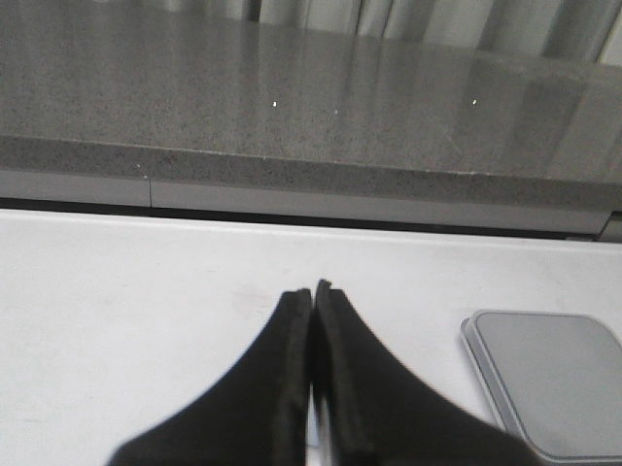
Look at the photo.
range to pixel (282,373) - 0.080 metres.
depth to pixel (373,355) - 0.086 metres.
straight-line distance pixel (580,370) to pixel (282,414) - 0.423 metres.
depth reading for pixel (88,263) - 0.492 metres.
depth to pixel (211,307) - 0.465 metres.
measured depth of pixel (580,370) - 0.406 metres.
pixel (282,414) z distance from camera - 0.068 metres.
